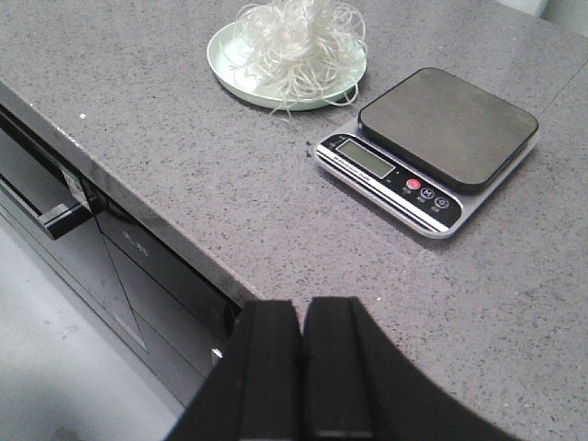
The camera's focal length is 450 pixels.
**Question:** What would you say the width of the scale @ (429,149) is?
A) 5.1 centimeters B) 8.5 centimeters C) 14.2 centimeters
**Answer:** C

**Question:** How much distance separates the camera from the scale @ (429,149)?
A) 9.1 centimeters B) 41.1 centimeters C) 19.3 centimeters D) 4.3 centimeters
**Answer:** B

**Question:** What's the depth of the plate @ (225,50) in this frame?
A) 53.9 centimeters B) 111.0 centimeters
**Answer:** A

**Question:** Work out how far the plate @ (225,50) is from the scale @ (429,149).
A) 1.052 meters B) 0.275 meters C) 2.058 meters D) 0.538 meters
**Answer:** B

